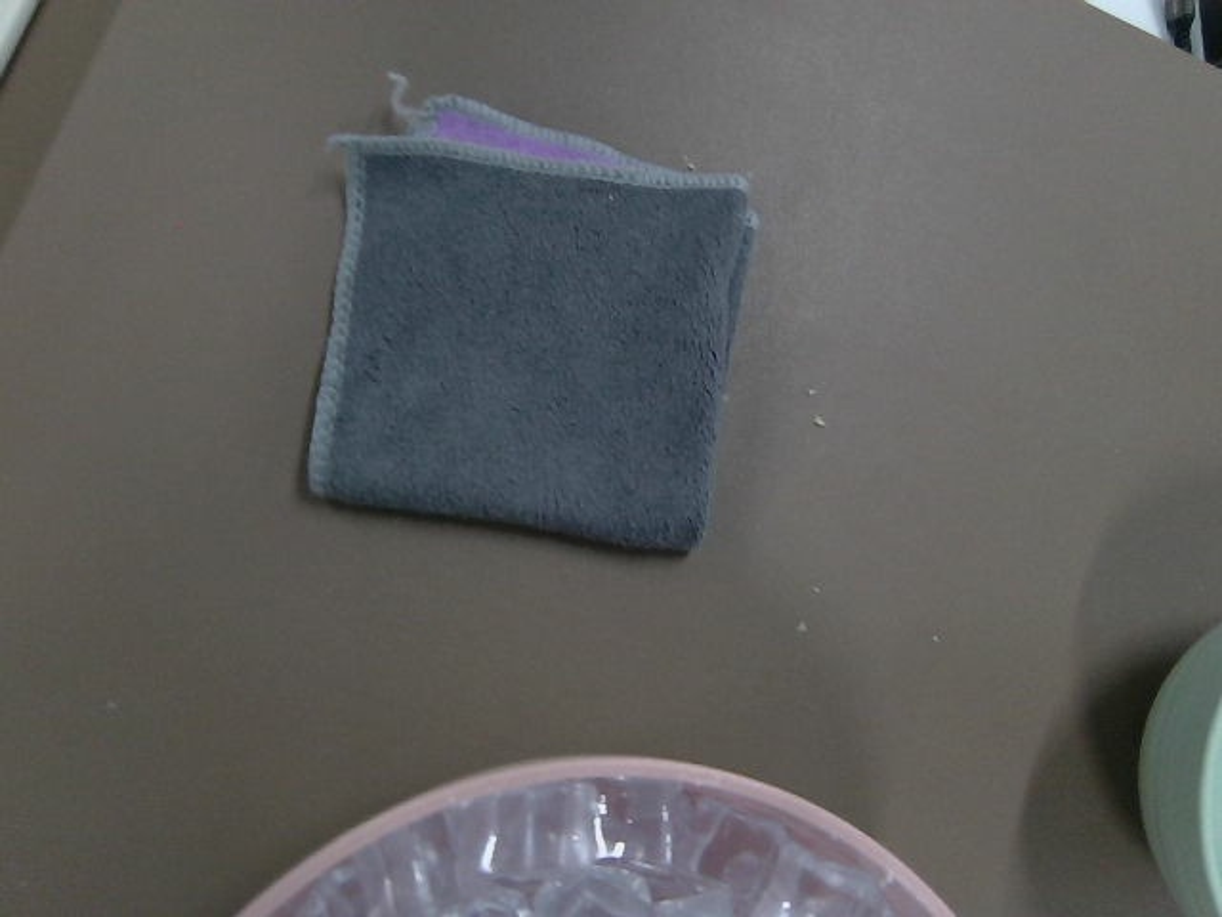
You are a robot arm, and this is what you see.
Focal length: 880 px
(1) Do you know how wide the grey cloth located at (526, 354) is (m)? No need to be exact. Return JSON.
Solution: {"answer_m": 0.12}
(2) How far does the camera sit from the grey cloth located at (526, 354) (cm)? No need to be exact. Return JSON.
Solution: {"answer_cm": 28}
